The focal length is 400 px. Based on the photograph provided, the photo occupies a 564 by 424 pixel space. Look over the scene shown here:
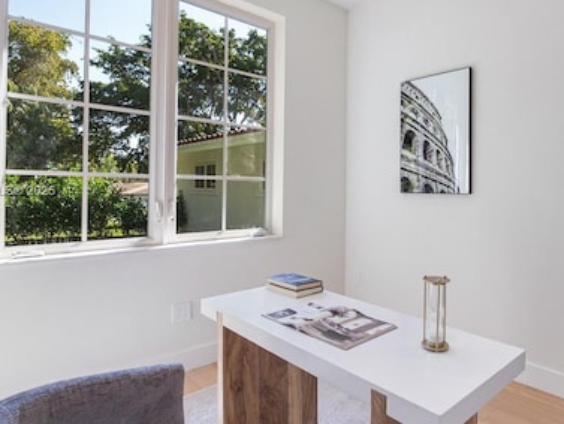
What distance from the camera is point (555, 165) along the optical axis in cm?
220

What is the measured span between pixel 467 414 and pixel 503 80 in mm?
2241

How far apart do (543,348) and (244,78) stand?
2.84 meters

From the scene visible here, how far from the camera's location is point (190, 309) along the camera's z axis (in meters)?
2.87

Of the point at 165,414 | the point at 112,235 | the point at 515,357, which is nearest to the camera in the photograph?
the point at 515,357

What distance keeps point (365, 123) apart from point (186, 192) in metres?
1.63

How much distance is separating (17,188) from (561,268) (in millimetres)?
3142

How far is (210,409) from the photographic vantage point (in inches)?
92.9

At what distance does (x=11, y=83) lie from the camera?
2.36 metres

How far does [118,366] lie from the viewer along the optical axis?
8.65 feet

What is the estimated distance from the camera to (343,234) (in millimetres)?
3704

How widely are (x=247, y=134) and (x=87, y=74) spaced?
1.13 metres

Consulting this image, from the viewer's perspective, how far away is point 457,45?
2690mm

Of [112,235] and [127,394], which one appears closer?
[127,394]

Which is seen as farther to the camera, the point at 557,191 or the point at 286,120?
the point at 286,120

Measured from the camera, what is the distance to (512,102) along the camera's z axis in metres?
2.39

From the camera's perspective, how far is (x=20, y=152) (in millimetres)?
2396

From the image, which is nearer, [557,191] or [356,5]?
[557,191]

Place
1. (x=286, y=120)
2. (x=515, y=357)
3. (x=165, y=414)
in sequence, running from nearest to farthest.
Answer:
(x=515, y=357) → (x=165, y=414) → (x=286, y=120)

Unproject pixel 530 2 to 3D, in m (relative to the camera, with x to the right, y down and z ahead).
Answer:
(1.59, -1.34, 2.26)

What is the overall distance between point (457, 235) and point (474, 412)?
1.92 metres

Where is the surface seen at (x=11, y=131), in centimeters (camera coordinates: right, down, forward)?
(-142, -44, 237)

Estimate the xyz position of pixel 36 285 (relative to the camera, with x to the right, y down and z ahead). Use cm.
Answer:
(-126, 38, 236)
